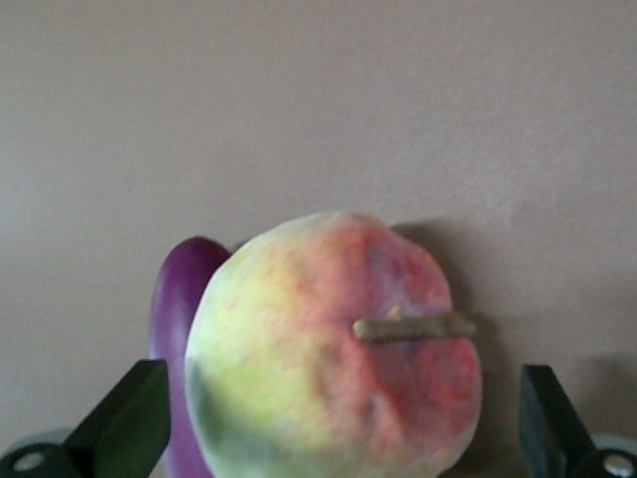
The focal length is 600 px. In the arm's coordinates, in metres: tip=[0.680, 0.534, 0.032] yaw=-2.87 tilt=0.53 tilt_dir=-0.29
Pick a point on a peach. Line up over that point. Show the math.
Peach: at (326, 426)
Going straight down, the gripper lands at: (350, 376)
Error right in the image ~ 0.015 m (measured parallel to the ground, though from here the point appears left of the landing spot)
Error up in the image ~ -0.003 m
Image right, in the arm's axes = (cos(yaw), sin(yaw)) = (cos(-2.87), sin(-2.87)) = (-0.963, -0.268)
Image up, in the arm's axes = (-sin(yaw), cos(yaw)) = (0.268, -0.963)
Move = error right * image right + error up * image up = 0.015 * (-0.963, -0.268) + (-0.003) * (0.268, -0.963) = (-0.015, -0.001) m
Goal = tip + move = (0.680, 0.534) + (-0.015, -0.001) = (0.665, 0.533) m
Distance to move = sqrt((-0.015)**2 + (-0.001)**2) = 0.015 m
Lined up before the move (within 0.02 m)? 0.015 < 0.02, so yes
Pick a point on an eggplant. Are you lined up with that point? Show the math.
Eggplant: at (195, 258)
Going straight down, the gripper lands at: (350, 376)
Error right in the image ~ -0.056 m
Error up in the image ~ 0.032 m
Image right, in the arm's axes = (cos(yaw), sin(yaw)) = (cos(-2.87), sin(-2.87)) = (-0.963, -0.268)
Image up, in the arm's axes = (-sin(yaw), cos(yaw)) = (0.268, -0.963)
Move = error right * image right + error up * image up = -0.056 * (-0.963, -0.268) + 0.032 * (0.268, -0.963) = (0.063, -0.016) m
Goal = tip + move = (0.680, 0.534) + (0.063, -0.016) = (0.743, 0.518) m
Distance to move = sqrt(0.063**2 + (-0.016)**2) = 0.065 m
Lined up (within 0.02 m)? 0.065 >= 0.02, so no
